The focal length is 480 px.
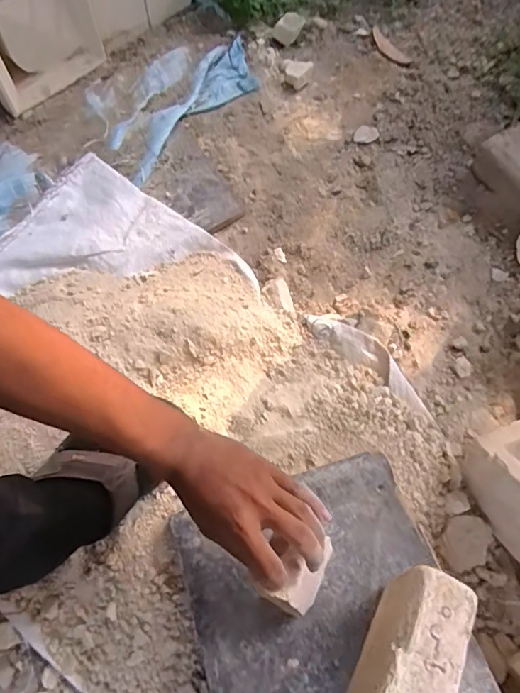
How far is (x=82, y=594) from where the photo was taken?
506 mm

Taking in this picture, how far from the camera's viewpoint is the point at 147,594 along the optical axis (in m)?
0.49

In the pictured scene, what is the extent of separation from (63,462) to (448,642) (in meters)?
0.38

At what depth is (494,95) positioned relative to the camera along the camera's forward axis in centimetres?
86.2

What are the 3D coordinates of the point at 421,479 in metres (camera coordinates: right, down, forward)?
(0.177, 0.150, 0.554)

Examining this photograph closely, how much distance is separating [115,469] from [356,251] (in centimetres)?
46.7

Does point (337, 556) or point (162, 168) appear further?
point (162, 168)

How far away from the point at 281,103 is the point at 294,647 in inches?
32.60

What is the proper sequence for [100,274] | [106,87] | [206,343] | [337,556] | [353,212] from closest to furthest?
1. [337,556]
2. [206,343]
3. [100,274]
4. [353,212]
5. [106,87]

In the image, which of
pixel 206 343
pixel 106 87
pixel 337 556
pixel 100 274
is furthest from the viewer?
pixel 106 87

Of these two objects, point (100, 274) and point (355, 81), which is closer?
point (100, 274)

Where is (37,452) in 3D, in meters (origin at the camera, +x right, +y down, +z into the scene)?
(-0.268, 0.127, 0.551)

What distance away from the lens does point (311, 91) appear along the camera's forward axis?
2.913 feet

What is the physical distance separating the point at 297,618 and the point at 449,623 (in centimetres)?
15.3

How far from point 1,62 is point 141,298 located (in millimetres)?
477

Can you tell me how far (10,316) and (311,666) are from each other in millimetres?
407

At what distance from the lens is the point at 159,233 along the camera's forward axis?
73.2 centimetres

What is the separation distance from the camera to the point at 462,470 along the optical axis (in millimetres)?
563

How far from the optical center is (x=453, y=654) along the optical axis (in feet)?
1.18

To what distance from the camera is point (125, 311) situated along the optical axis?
2.119ft

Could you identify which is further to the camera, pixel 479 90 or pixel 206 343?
pixel 479 90

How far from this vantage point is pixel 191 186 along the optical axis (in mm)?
766

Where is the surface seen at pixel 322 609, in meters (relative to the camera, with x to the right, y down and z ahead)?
(0.058, 0.257, 0.471)
